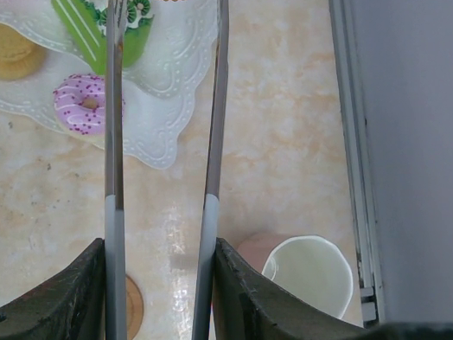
[request] If this image were displayed normally, would the round beige toy biscuit at 8,55 show up on the right or left half?
[reply] Left
[request] Laying a cloth over one half of the frame, right or left, which half leaves the round beige toy biscuit at 8,55 uncovered?
[reply] Right
